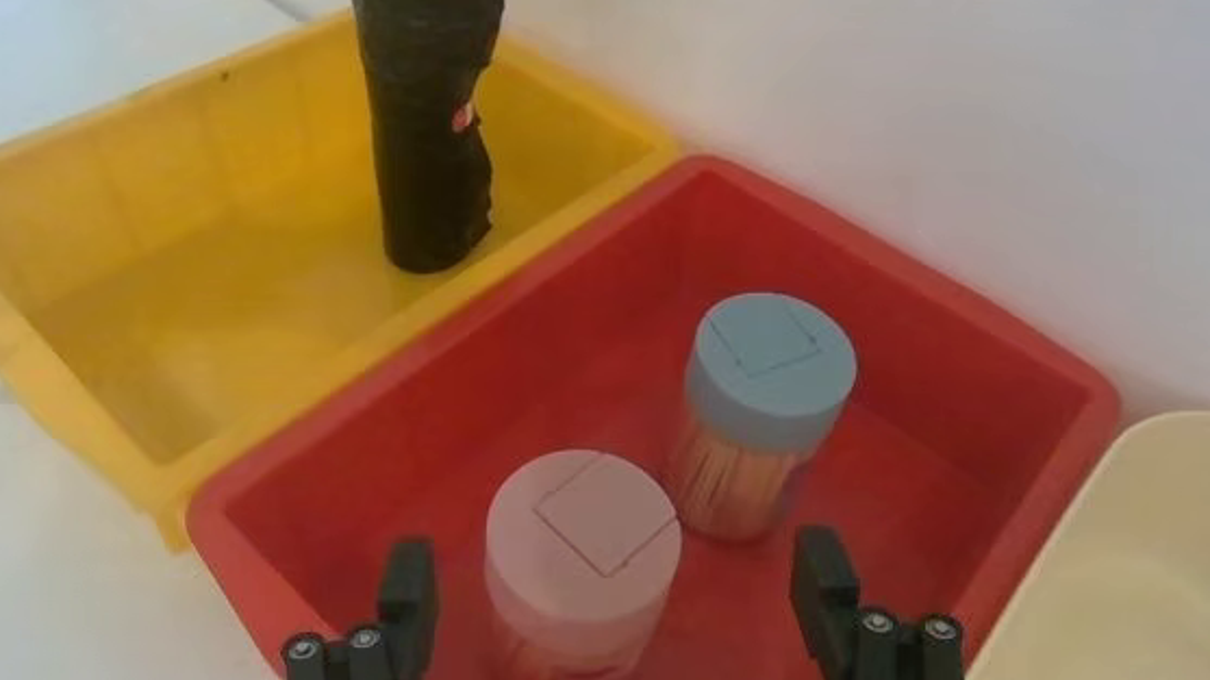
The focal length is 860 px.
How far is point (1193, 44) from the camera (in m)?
0.236
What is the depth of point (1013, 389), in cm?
30.1
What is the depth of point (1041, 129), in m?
0.274
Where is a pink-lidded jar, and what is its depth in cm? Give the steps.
Location: (581, 522)
Edges: (486, 583), (668, 592)
Apparent size = sqrt((668 - 486)^2 + (592 - 583)^2) = 182 px
Real size: about 4.5 cm
Distance from the camera = focal length * real size / apparent size = 860 * 4.5 / 182 = 21.3 cm
